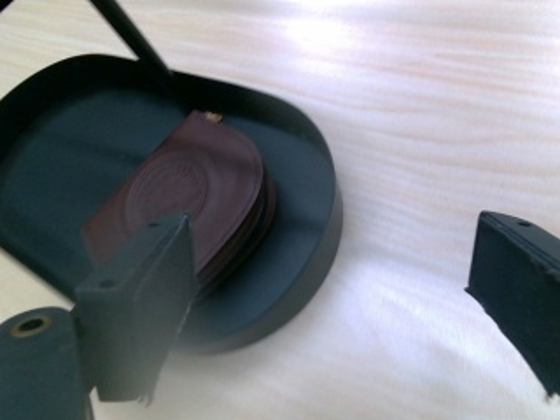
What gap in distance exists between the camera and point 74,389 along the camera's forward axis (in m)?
0.051

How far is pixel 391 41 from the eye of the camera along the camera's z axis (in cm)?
25.8

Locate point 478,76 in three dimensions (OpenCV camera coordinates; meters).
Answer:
(0.121, -0.081, 0.224)

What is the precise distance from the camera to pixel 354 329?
17.9 centimetres

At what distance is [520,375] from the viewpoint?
15.2 cm

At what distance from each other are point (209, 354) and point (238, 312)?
25 mm

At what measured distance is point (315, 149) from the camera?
9.01 inches

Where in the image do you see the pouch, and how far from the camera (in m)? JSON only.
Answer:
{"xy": [181, 198], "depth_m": 0.204}

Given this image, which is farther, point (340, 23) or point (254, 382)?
point (340, 23)

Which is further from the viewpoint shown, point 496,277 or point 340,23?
point 340,23

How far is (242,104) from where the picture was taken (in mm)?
248

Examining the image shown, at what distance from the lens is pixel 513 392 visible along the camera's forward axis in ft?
0.492

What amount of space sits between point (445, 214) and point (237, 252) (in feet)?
0.357

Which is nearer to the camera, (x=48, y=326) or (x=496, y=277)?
(x=48, y=326)

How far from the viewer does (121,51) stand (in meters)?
0.347

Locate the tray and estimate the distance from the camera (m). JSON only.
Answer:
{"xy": [23, 132], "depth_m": 0.328}

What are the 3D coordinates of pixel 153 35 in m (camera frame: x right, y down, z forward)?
(-0.113, -0.156, 0.344)

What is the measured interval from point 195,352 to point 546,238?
154mm

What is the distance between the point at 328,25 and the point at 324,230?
0.185 metres
